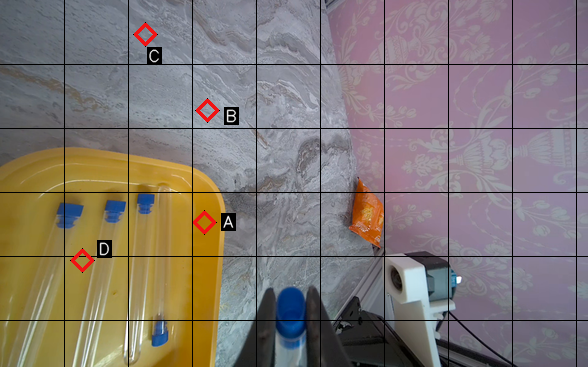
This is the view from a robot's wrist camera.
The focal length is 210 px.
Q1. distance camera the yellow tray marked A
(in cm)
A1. 25.0 cm

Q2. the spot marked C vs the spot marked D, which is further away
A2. the spot marked C

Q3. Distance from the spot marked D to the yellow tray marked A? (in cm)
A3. 10.9 cm

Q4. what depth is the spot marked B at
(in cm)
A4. 29.3 cm

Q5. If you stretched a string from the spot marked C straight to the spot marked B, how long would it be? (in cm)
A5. 10.0 cm

